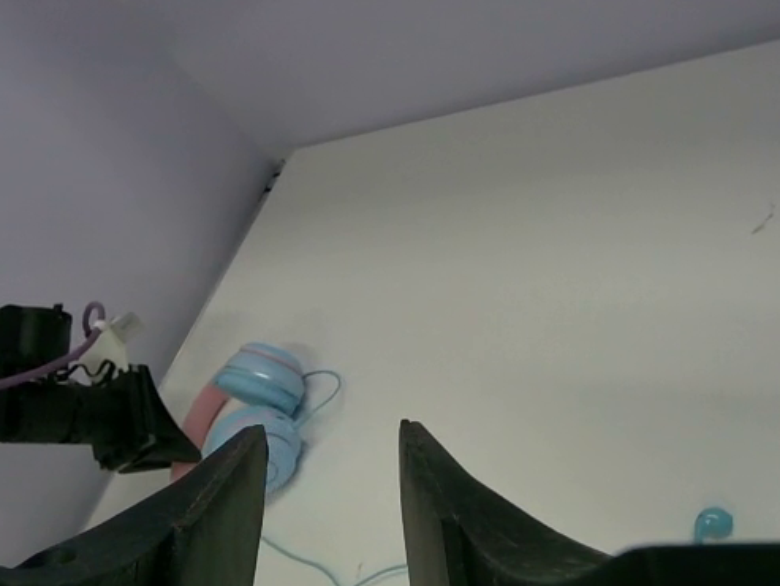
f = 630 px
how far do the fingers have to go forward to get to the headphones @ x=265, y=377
279 mm

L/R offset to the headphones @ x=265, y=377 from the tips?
Left by 77 mm

